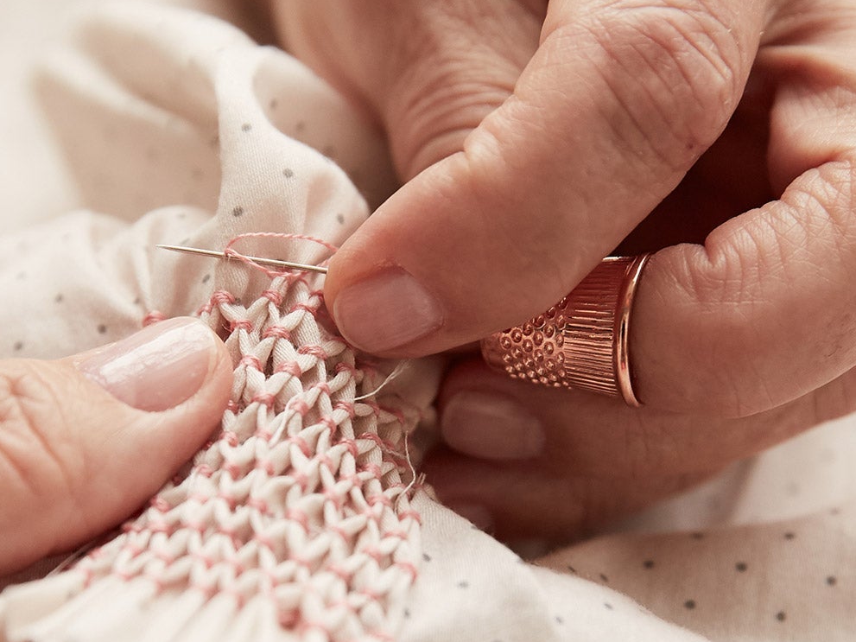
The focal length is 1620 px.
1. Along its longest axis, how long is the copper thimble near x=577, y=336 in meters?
Roughly 0.025 m.
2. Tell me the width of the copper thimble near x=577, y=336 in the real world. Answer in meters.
About 0.017 m.
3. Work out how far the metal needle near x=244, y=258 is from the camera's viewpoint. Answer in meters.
It's about 0.203 m away.
